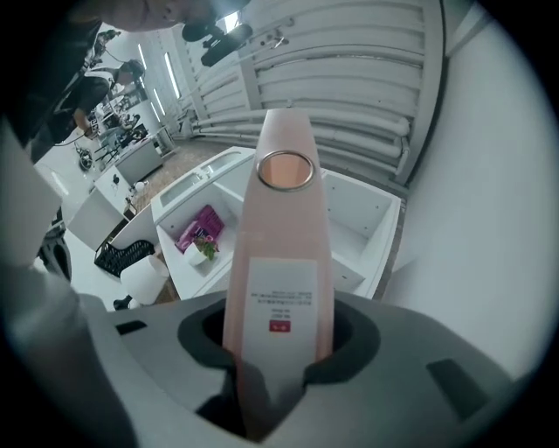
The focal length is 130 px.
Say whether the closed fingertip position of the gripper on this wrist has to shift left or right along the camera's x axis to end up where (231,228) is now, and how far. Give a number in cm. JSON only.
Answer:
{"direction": "left", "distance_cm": 25.3}

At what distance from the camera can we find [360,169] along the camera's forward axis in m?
0.968

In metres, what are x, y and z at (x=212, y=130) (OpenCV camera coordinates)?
(-1.173, -1.593, 1.886)

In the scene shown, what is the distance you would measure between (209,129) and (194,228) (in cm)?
238.6

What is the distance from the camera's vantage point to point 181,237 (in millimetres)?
486

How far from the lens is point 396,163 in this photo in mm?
715

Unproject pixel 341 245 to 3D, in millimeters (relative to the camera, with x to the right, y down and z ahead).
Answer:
(268, 100, 539)

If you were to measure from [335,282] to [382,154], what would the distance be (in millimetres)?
929

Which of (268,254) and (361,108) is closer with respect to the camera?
(268,254)

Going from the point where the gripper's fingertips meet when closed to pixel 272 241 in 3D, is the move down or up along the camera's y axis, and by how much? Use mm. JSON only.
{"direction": "up", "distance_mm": 43}

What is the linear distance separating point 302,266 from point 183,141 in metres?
4.382

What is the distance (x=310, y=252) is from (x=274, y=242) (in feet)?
0.064

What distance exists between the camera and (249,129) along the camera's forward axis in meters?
1.361

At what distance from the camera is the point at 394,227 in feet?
0.980

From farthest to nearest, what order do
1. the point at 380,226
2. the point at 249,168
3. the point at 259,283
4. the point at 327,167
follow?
the point at 327,167, the point at 249,168, the point at 380,226, the point at 259,283

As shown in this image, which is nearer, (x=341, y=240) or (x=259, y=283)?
(x=259, y=283)

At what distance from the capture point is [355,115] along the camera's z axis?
2.155ft

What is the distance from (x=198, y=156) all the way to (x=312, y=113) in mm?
1785

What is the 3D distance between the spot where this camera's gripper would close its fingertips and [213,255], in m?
0.534

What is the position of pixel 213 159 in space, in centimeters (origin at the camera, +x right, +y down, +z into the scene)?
(-41.6, -39.2, 73.2)

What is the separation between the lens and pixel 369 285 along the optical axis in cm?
22.6

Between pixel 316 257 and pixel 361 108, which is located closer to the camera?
pixel 316 257

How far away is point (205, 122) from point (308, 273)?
290.1cm

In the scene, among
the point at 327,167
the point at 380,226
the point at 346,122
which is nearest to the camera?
the point at 380,226

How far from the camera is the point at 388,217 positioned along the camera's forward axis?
0.338m

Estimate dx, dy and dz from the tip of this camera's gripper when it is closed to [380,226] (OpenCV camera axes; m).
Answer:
(0.352, -0.040, 0.285)

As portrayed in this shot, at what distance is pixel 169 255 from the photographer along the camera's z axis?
1.131 ft
